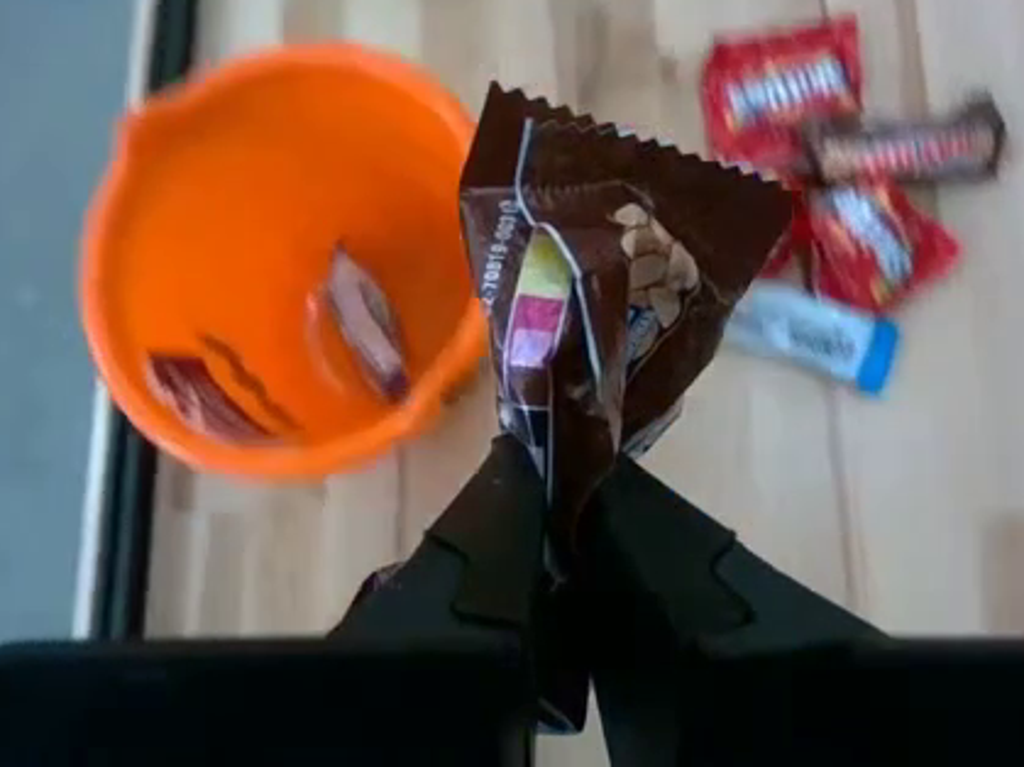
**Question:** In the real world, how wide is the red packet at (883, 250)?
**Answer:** Measured across, the red packet at (883, 250) comes to 6.3 cm.

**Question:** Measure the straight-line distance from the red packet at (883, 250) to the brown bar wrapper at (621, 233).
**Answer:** Measured in 3D, the distance from the red packet at (883, 250) to the brown bar wrapper at (621, 233) is 31.9 cm.

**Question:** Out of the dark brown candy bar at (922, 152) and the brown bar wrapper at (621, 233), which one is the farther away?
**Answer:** Of the dark brown candy bar at (922, 152) and the brown bar wrapper at (621, 233), the more remote from the camera is the dark brown candy bar.

